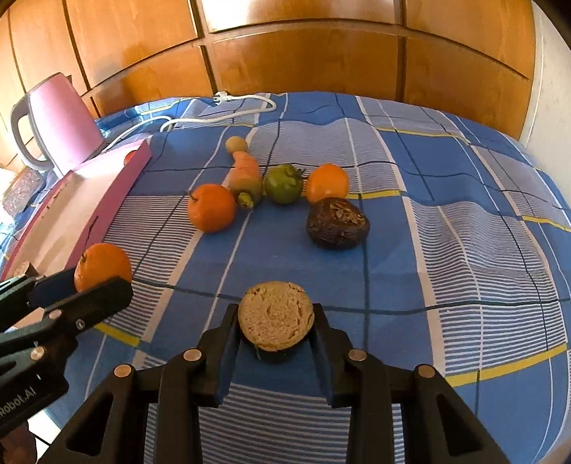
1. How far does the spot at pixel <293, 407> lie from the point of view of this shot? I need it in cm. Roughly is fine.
9 centimetres.
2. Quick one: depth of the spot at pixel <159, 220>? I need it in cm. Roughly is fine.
20 centimetres.
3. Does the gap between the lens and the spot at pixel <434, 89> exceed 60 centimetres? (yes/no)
No.
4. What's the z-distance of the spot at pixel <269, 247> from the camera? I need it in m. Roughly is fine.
0.17 metres.
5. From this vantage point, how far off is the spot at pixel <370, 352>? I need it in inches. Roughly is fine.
4 inches.
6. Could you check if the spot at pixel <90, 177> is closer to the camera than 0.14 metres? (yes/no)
No.
